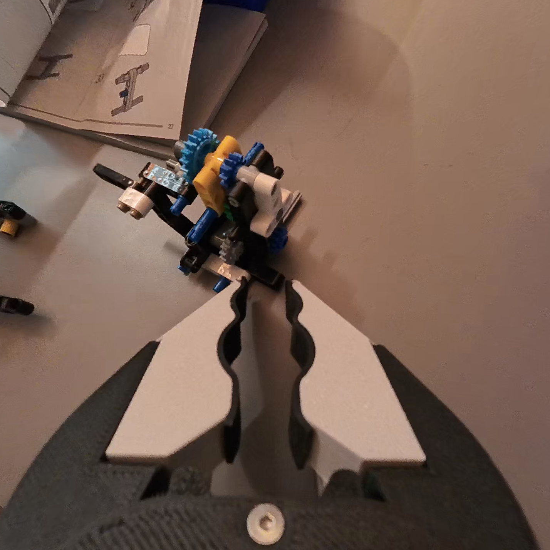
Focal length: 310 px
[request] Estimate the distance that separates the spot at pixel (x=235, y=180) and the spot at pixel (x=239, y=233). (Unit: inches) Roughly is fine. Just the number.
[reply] 1
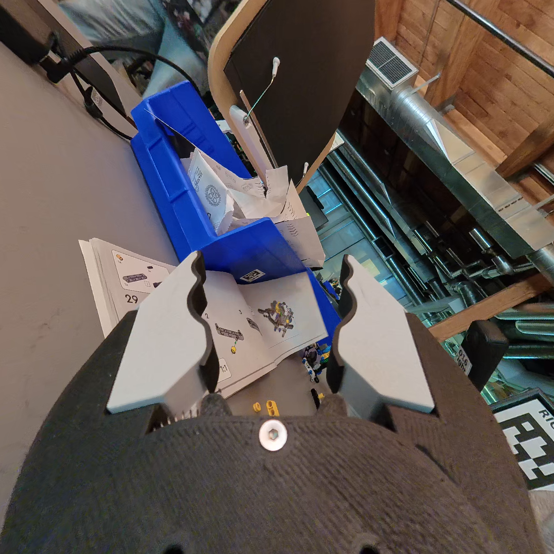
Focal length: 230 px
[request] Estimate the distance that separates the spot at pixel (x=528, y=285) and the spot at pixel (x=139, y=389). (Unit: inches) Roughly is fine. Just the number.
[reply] 146
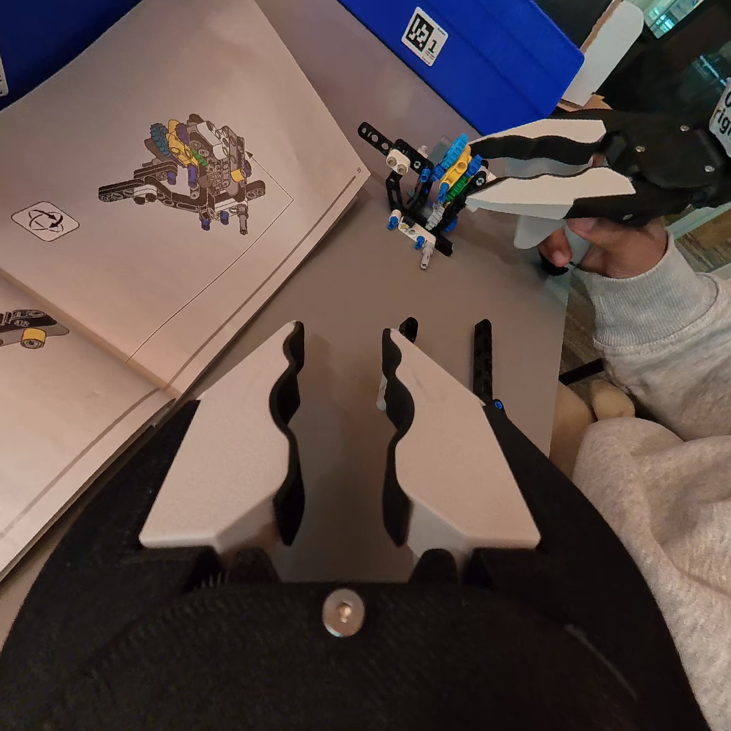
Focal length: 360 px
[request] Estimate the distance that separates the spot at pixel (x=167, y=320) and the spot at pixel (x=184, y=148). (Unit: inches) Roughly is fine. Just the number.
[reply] 3
